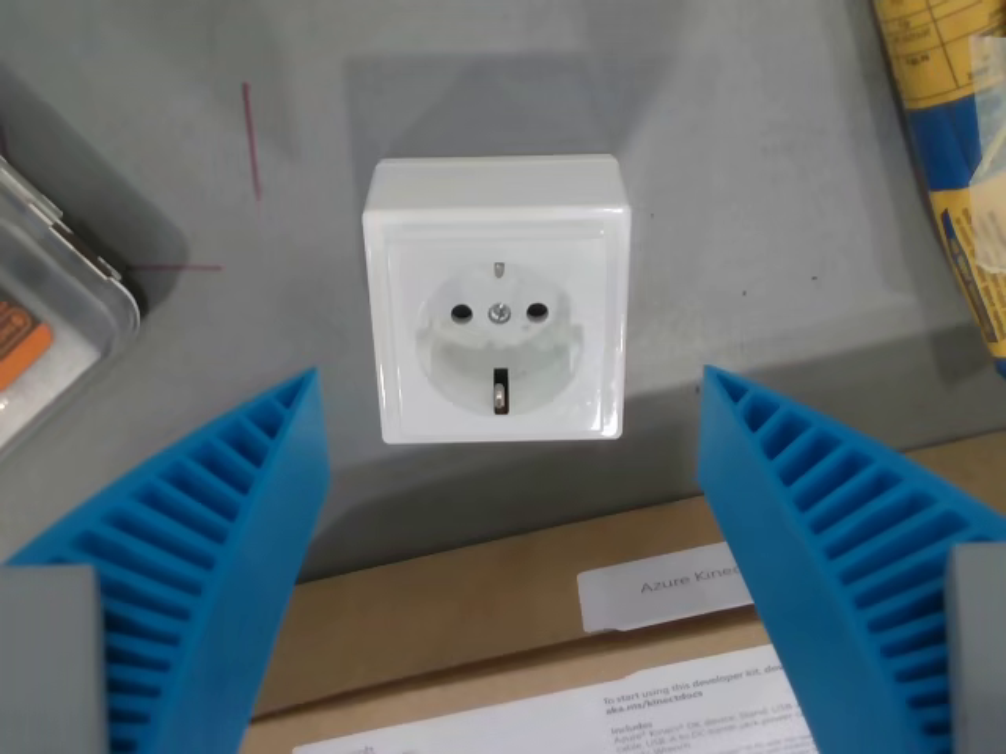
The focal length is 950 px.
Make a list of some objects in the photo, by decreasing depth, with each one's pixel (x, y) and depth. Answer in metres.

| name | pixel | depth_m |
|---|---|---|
| brown cardboard box | [494, 622] | 0.269 |
| clear plastic case | [65, 311] | 0.249 |
| white power socket | [499, 285] | 0.233 |
| yellow and blue bag | [947, 57] | 0.219 |

